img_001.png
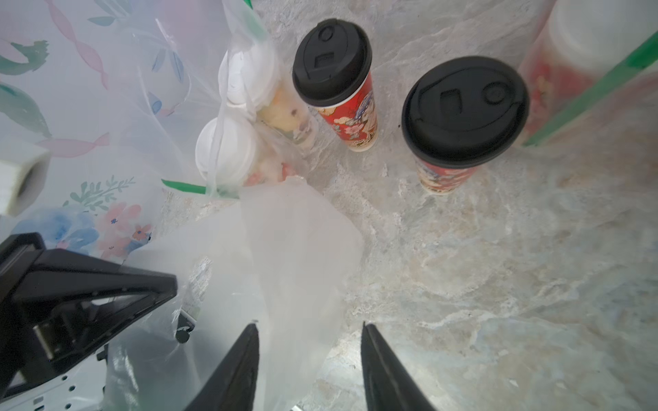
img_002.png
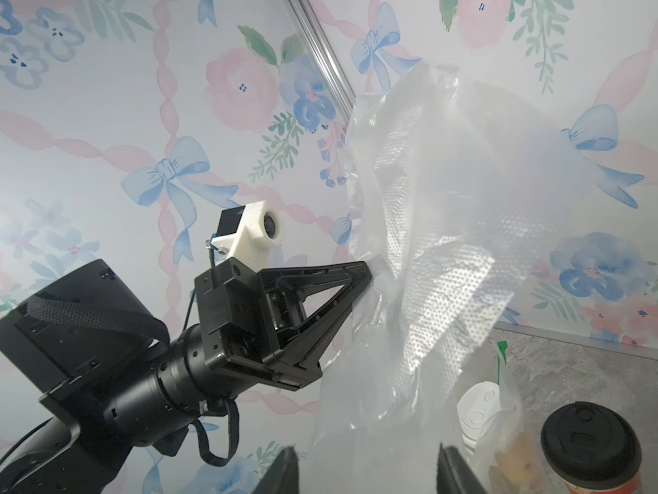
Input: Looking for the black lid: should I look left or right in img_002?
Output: right
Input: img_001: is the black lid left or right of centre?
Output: right
